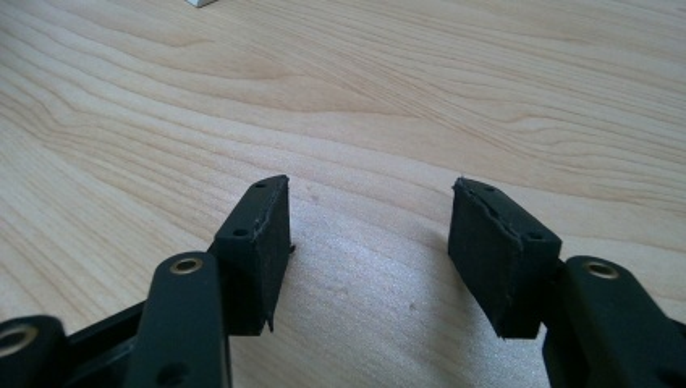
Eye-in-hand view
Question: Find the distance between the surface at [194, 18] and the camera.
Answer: 18.1 cm.

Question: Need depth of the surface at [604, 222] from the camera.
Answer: 11.3 cm.

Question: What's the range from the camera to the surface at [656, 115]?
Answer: 14.1 cm.

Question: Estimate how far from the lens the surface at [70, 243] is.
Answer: 10.7 cm.

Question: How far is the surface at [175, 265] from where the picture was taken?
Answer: 6.6 cm.

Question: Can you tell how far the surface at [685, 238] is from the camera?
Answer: 10.9 cm.

